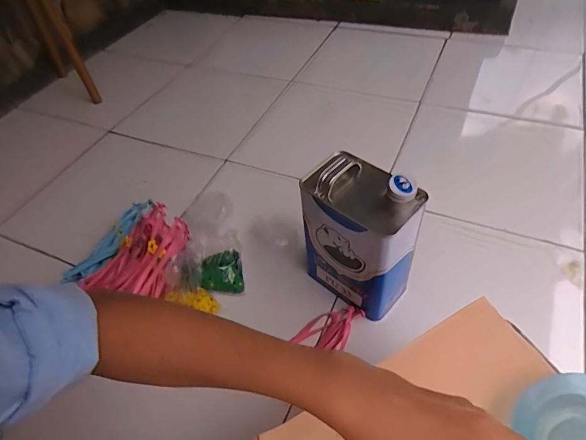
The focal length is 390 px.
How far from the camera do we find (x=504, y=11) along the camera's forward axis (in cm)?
126.4

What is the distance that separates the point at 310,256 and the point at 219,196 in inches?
11.74

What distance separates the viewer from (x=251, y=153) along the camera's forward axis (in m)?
1.105

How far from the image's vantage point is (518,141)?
1.261 meters

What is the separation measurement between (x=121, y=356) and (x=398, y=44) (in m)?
1.276

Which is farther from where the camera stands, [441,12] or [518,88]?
[518,88]

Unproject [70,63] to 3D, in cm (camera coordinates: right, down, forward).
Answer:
(-66.9, -47.2, 118.6)

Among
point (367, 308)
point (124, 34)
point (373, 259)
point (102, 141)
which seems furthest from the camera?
point (124, 34)

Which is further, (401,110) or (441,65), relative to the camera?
(441,65)

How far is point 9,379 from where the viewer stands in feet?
0.714

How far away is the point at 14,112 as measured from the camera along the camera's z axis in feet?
3.519

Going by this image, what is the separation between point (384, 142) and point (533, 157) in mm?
474

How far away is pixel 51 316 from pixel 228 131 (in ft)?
3.598

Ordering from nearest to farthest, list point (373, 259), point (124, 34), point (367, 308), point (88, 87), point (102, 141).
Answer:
point (373, 259), point (367, 308), point (102, 141), point (88, 87), point (124, 34)

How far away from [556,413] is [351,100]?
0.850 meters

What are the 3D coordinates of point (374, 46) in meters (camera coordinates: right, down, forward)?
(0.265, -0.565, 1.280)

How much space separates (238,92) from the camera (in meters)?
1.220

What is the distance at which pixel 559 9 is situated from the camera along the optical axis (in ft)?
4.487

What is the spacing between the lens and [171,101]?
1.168 meters

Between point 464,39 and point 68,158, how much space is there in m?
1.254

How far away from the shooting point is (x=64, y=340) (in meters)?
0.240

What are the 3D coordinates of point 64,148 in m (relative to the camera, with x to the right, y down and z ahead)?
(-0.642, -0.202, 1.108)

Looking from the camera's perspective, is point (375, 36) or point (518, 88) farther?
point (518, 88)
